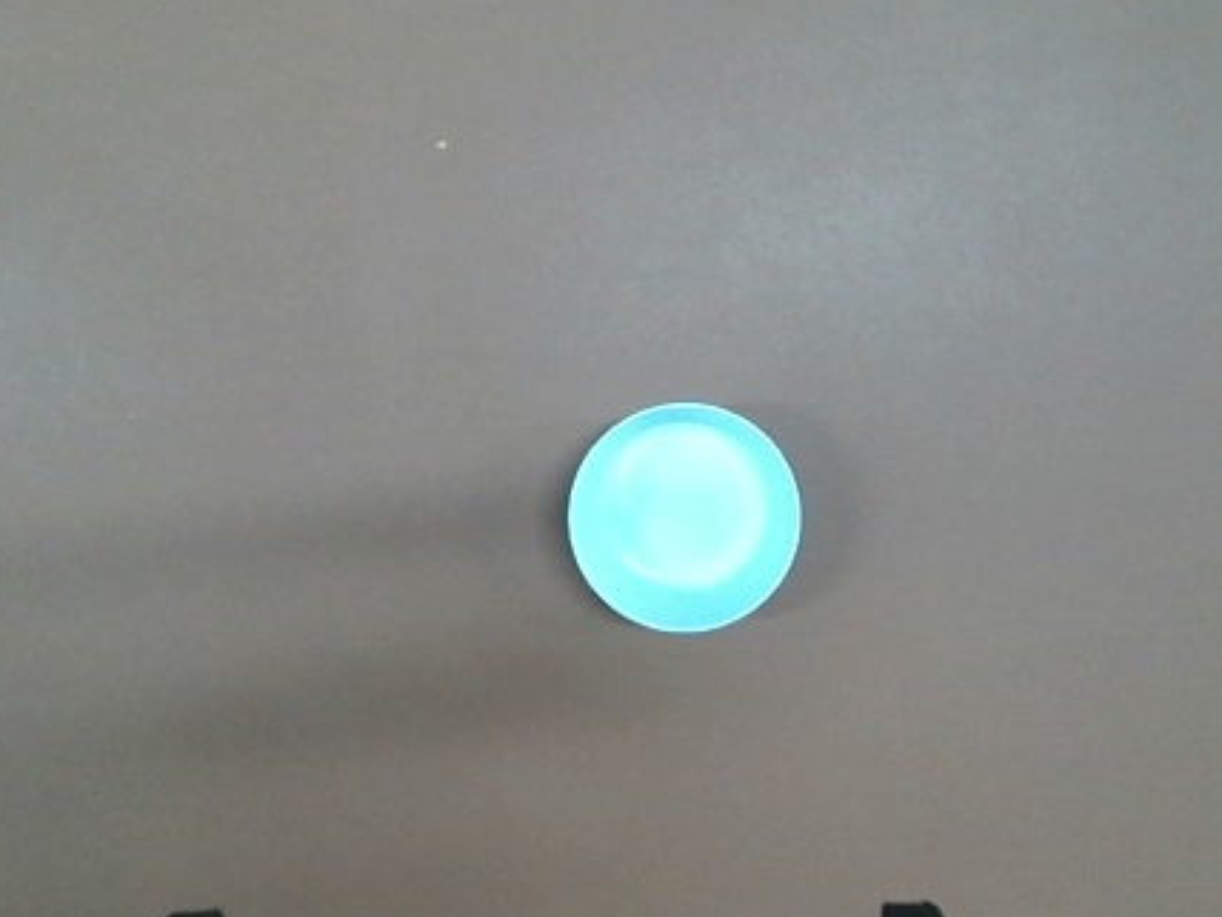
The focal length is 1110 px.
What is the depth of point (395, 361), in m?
0.61
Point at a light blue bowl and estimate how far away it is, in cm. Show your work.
Pixel: (683, 515)
Opposite edges: (569, 518), (800, 518)
Size in the image = 800 − 569 = 231 px
True size ≈ 12.4 cm
Depth = focal length × true size ÷ size in the image = 1110 × 12.4 ÷ 231 = 59.6 cm
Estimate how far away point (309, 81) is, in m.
0.58
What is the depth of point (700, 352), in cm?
60.1
